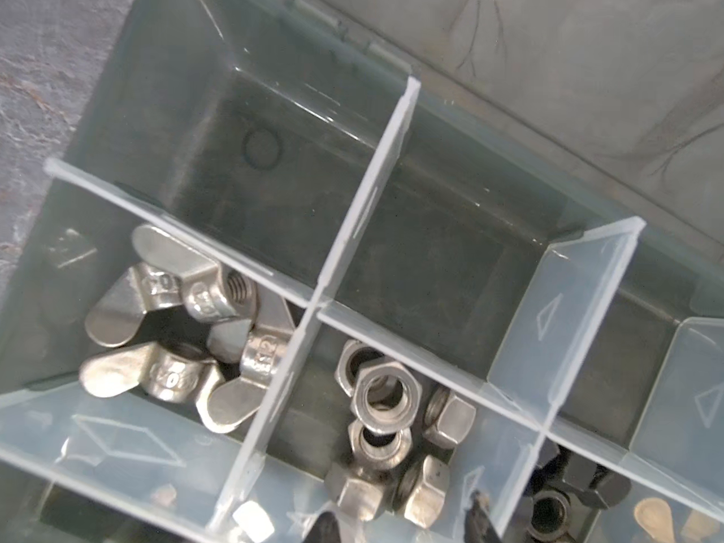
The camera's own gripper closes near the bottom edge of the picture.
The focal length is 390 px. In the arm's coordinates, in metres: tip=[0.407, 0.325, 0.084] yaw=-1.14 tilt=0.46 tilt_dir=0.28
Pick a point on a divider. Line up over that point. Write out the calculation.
Divider: pixel (124, 443)
Spot straight below the gripper: (384, 455)
Error right in the image ~ -0.081 m
Error up in the image ~ 0.014 m
Image right, in the arm's axes = (cos(yaw), sin(yaw)) = (cos(-1.14), sin(-1.14)) = (0.418, -0.909)
Image up, in the arm's axes = (-sin(yaw), cos(yaw)) = (0.909, 0.418)
Move = error right * image right + error up * image up = -0.081 * (0.418, -0.909) + 0.014 * (0.909, 0.418) = (-0.021, 0.079) m
New position = tip + move = (0.407, 0.325) + (-0.021, 0.079) = (0.386, 0.404) m
Length of the move = sqrt((-0.021)**2 + 0.079**2) = 0.082 m
Lined up to begin with (within 0.02 m)? 0.082 >= 0.02, so no
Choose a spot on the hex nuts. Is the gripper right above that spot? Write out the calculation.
Hex nuts: pixel (386, 395)
Spot straight below the gripper: (384, 455)
Error right in the image ~ 0.000 m
Error up in the image ~ 0.022 m
Image right, in the arm's axes = (cos(yaw), sin(yaw)) = (cos(-1.14), sin(-1.14)) = (0.418, -0.909)
Image up, in the arm's axes = (-sin(yaw), cos(yaw)) = (0.909, 0.418)
Move = error right * image right + error up * image up = 0.000 * (0.418, -0.909) + 0.022 * (0.909, 0.418) = (0.020, 0.009) m
New position = tip + move = (0.407, 0.325) + (0.020, 0.009) = (0.427, 0.334) m
Length of the move = sqrt(0.020**2 + 0.009**2) = 0.022 m
Lined up (within 0.02 m)? 0.022 >= 0.02, so no
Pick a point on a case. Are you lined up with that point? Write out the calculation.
Case: pixel (37, 319)
Spot straight below the gripper: (384, 455)
Error right in the image ~ -0.103 m
Error up in the image ~ 0.051 m
Image right, in the arm's axes = (cos(yaw), sin(yaw)) = (cos(-1.14), sin(-1.14)) = (0.418, -0.909)
Image up, in the arm's axes = (-sin(yaw), cos(yaw)) = (0.909, 0.418)
Move = error right * image right + error up * image up = -0.103 * (0.418, -0.909) + 0.051 * (0.909, 0.418) = (0.003, 0.115) m
New position = tip + move = (0.407, 0.325) + (0.003, 0.115) = (0.410, 0.440) m
Length of the move = sqrt(0.003**2 + 0.115**2) = 0.115 m
Lined up (within 0.02 m)? 0.115 >= 0.02, so no
